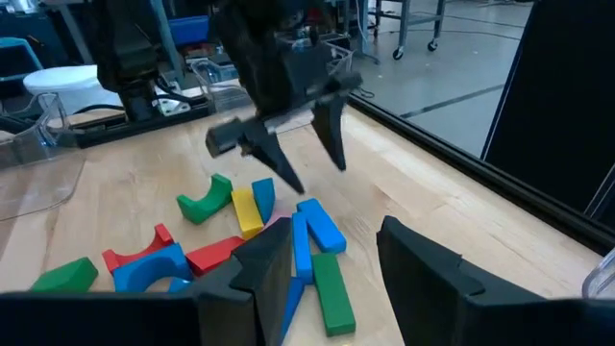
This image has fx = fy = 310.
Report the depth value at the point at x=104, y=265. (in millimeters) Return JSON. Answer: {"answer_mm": 322}
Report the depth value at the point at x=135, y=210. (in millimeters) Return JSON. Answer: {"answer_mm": 391}
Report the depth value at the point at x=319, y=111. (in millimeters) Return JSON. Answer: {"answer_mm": 349}
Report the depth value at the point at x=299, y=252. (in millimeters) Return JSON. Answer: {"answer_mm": 293}
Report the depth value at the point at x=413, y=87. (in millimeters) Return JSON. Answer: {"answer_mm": 2740}
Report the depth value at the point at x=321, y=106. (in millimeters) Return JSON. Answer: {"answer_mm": 340}
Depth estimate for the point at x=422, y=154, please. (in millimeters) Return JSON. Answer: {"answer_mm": 452}
